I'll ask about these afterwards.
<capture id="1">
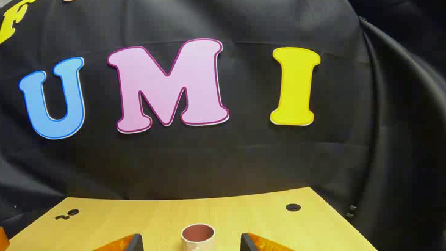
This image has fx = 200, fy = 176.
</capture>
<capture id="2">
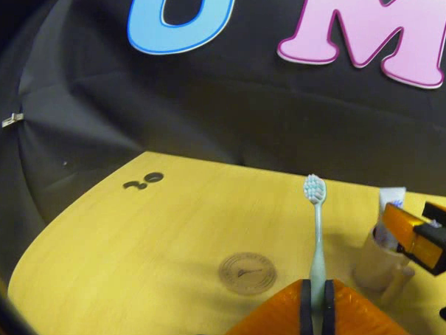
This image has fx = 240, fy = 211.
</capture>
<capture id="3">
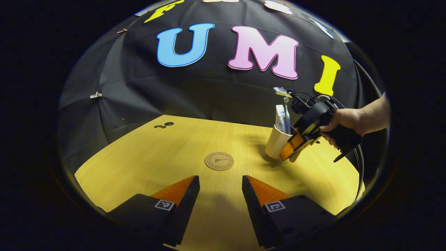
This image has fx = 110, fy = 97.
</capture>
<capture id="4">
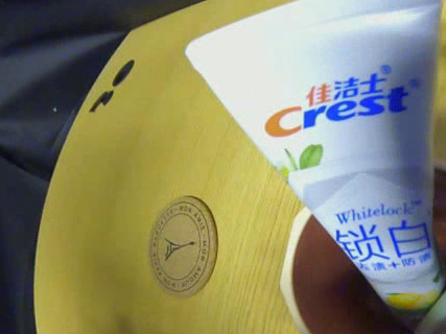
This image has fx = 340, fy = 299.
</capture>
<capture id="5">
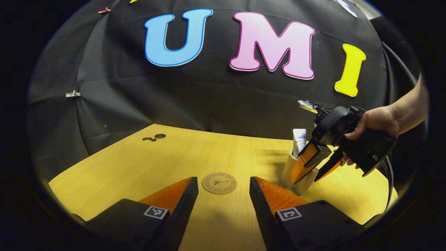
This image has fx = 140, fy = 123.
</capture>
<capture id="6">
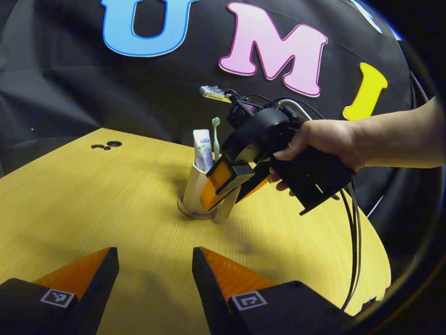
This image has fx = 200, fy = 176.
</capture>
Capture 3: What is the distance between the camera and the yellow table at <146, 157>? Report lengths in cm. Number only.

28.1

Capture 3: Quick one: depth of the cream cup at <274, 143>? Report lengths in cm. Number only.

28.9

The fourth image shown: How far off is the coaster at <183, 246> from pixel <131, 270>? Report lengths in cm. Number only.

9.1

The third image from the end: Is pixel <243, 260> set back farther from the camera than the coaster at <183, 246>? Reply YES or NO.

NO

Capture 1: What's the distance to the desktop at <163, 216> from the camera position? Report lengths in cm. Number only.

56.6

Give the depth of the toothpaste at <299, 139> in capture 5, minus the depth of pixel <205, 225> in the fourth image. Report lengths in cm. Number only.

4.3

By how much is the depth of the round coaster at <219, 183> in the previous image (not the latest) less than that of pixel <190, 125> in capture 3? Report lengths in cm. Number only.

23.3

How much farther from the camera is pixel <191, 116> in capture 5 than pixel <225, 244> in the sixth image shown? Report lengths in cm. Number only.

30.3

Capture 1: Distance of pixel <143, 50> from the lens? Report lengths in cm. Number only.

52.2

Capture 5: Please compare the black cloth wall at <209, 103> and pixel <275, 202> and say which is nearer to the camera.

pixel <275, 202>

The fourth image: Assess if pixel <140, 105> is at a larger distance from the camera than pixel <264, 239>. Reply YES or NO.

YES

